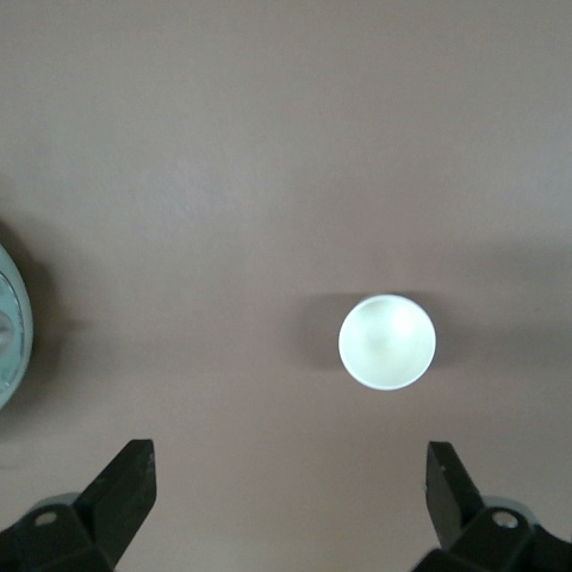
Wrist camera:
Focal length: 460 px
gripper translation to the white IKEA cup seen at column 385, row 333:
right: 6.2 centimetres, up: 1.1 centimetres and forward: 20.5 centimetres
